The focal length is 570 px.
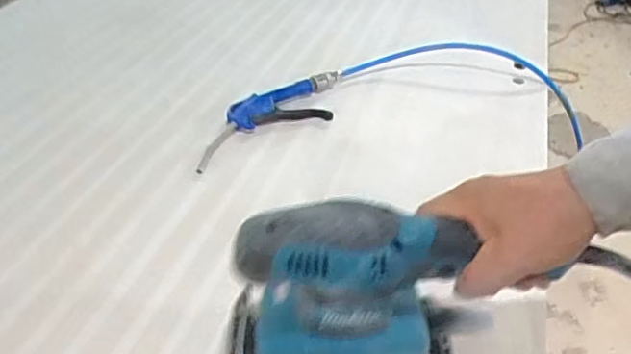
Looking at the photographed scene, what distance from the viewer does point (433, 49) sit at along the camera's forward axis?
89.5 centimetres

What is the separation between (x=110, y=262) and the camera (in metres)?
0.568

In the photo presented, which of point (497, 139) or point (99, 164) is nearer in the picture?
point (99, 164)

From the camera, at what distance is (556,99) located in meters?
0.868

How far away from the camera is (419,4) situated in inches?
50.90

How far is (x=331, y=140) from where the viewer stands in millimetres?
763

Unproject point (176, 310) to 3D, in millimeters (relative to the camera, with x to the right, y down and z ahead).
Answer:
(-129, 124, 533)

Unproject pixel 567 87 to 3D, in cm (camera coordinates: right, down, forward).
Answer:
(119.6, -42.6, 271.7)

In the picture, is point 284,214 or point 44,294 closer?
point 284,214

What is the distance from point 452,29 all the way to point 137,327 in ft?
3.629

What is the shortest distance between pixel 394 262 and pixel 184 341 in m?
0.224

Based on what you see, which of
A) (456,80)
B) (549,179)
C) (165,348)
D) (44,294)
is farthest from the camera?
(456,80)

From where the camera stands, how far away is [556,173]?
371mm

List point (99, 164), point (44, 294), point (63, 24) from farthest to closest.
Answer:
point (63, 24) > point (99, 164) > point (44, 294)

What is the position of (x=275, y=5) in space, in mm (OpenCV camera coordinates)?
(-90, -388, 1294)

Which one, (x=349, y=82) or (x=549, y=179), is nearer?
(x=549, y=179)

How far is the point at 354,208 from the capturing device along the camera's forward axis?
40.6 centimetres

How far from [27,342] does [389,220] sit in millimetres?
341

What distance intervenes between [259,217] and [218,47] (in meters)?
0.689

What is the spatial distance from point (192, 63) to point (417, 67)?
1.325 feet

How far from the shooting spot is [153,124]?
0.762 meters

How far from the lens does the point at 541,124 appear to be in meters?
0.810

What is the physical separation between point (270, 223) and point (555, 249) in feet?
0.616
